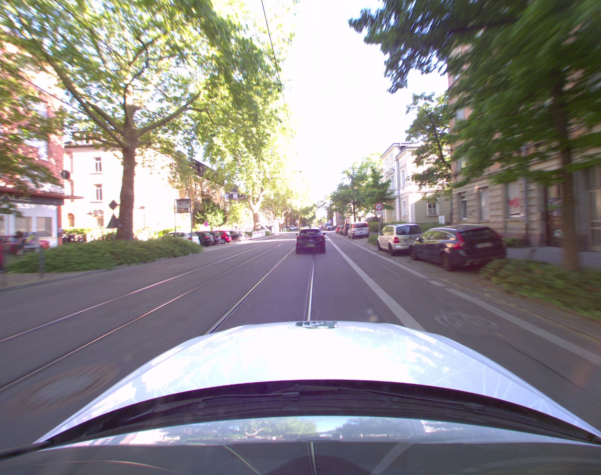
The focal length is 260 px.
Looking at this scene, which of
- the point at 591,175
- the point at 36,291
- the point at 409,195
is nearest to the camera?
the point at 36,291

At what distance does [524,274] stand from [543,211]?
30.8 feet

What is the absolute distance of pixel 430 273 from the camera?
860cm

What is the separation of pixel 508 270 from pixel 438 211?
24.8 metres

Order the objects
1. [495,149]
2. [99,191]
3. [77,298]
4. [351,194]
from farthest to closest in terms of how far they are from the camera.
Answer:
[99,191]
[351,194]
[77,298]
[495,149]

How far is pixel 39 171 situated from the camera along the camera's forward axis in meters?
17.3

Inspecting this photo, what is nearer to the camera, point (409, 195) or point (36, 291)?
point (36, 291)

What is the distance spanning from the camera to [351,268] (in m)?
9.23

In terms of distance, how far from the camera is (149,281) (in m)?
8.37

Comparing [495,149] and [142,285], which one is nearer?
[495,149]

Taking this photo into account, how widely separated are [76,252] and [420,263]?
14121 millimetres

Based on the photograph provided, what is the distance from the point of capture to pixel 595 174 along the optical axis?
942 cm

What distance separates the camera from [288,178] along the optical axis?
44309 mm

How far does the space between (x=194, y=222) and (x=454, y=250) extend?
47.0 m

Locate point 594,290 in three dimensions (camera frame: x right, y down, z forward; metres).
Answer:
(5.05, 0.89, 4.18)

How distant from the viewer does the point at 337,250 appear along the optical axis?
52.3 feet

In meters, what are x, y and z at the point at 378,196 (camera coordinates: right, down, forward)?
(6.25, -3.21, 19.81)

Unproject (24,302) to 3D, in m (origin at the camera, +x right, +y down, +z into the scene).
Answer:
(-6.24, 1.45, 6.26)

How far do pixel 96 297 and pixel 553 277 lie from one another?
33.4 ft

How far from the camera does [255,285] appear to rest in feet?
23.6

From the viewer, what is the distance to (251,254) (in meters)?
15.4

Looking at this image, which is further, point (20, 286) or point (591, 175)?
point (591, 175)

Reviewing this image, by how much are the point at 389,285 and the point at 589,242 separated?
9944 mm
